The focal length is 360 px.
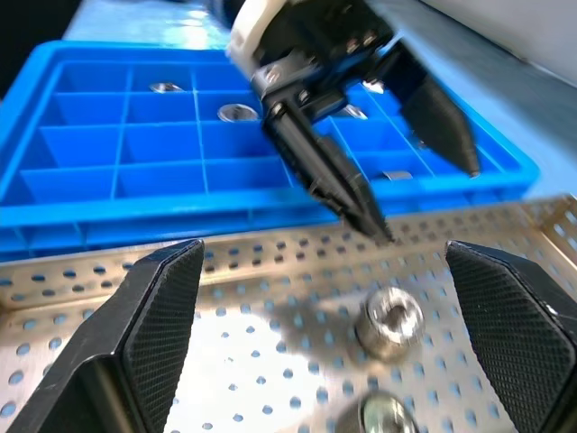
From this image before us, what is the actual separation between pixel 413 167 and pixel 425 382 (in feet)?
0.526

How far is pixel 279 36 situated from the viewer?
15.5 cm

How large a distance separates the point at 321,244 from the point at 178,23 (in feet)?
1.587

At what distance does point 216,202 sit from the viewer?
0.613 ft

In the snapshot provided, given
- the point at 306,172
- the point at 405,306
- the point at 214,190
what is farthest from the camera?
the point at 214,190

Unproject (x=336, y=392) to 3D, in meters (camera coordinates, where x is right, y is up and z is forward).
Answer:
(0.027, -0.090, 0.183)

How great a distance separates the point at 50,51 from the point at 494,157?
374 millimetres

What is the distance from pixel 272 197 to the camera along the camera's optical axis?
0.196 metres

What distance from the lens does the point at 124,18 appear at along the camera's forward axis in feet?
1.737

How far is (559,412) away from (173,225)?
0.559 ft

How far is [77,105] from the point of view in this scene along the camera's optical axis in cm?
28.3

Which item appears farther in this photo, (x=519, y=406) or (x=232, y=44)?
(x=232, y=44)

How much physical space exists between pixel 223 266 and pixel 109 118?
17.7cm

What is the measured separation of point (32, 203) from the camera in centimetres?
22.4

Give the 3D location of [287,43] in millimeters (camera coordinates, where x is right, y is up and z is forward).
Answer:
(1, 77, 154)

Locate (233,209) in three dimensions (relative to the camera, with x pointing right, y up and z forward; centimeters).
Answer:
(-2.7, 0.5, 18.8)

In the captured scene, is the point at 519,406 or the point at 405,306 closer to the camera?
the point at 519,406

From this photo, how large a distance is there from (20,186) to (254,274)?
0.507ft

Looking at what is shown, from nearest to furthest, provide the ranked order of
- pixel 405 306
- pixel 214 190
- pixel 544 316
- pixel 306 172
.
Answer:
1. pixel 544 316
2. pixel 306 172
3. pixel 405 306
4. pixel 214 190

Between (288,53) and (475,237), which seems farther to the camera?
(475,237)

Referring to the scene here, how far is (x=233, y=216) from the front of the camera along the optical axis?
0.198 metres

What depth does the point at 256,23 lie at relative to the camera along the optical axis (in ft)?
0.502

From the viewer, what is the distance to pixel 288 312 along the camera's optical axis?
0.212 m
